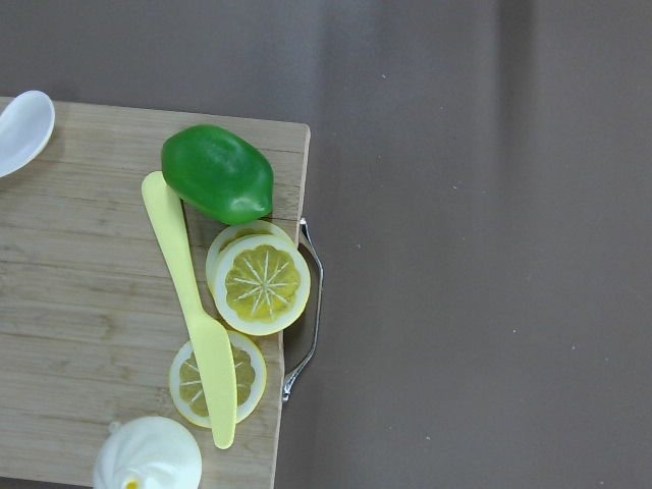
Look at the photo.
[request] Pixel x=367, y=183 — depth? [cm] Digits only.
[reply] 32.1
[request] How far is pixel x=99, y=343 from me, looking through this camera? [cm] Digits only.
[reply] 29.4
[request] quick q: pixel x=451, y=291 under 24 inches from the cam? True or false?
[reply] True.
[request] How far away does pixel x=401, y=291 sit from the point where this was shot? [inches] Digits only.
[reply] 12.3
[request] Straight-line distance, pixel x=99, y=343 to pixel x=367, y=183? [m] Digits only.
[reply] 0.200
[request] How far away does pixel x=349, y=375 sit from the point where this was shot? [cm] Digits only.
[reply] 30.6
